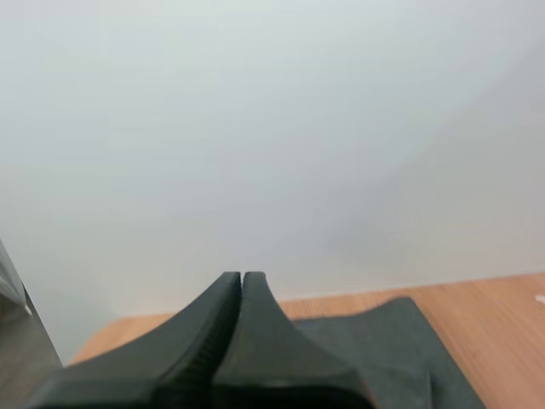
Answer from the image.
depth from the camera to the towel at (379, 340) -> 0.456 metres
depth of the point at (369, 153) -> 0.461 metres
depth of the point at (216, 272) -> 0.531 metres
